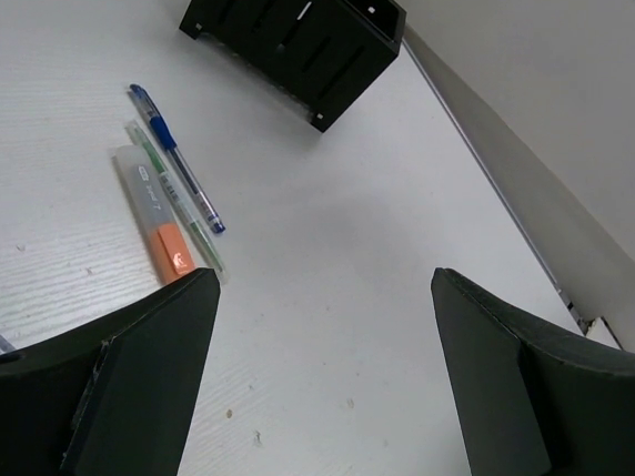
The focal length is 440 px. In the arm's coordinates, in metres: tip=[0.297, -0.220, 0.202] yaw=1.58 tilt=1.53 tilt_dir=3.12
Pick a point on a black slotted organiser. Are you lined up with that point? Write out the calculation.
Black slotted organiser: at (319, 29)
Spot straight below the gripper: (159, 398)
Gap right in the picture ≈ 0.042 m
Gap up in the picture ≈ 0.324 m
Picture right, in the arm's axes = (cos(yaw), sin(yaw)) = (cos(1.58), sin(1.58)) = (-0.009, 1.000)
Picture up, in the arm's axes = (-sin(yaw), cos(yaw)) = (-1.000, -0.009)
Move = gap right × picture right + gap up × picture up = 0.042 × (-0.009, 1.000) + 0.324 × (-1.000, -0.009) = (-0.324, 0.039) m
Goal = tip + move = (0.297, -0.220) + (-0.324, 0.039) = (-0.027, -0.181) m
Length of the move = √((-0.324)² + 0.039²) = 0.326 m
Lined up (within 0.02 m)? 0.326 ≥ 0.02, so no
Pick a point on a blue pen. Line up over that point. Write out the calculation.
Blue pen: at (151, 114)
Spot straight below the gripper: (159, 398)
Gap right in the picture ≈ -0.063 m
Gap up in the picture ≈ 0.220 m
Picture right, in the arm's axes = (cos(yaw), sin(yaw)) = (cos(1.58), sin(1.58)) = (-0.009, 1.000)
Picture up, in the arm's axes = (-sin(yaw), cos(yaw)) = (-1.000, -0.009)
Move = gap right × picture right + gap up × picture up = -0.063 × (-0.009, 1.000) + 0.220 × (-1.000, -0.009) = (-0.219, -0.065) m
Goal = tip + move = (0.297, -0.220) + (-0.219, -0.065) = (0.078, -0.285) m
Length of the move = √((-0.219)² + (-0.065)²) = 0.228 m
Lined up before the move (within 0.02 m)? 0.228 ≥ 0.02, so no
